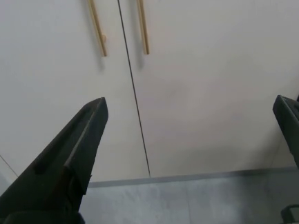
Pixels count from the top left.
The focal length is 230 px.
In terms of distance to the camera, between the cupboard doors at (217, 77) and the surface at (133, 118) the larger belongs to the surface at (133, 118).
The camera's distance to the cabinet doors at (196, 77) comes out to 491 millimeters.
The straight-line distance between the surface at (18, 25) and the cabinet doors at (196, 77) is 344 millimeters.
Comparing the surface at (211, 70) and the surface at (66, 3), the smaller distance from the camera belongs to the surface at (66, 3).
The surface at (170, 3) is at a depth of 392 millimeters.
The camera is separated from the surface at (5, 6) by 401 millimeters.
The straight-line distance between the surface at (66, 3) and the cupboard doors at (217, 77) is 322 millimeters.
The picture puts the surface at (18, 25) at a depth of 421 millimeters.
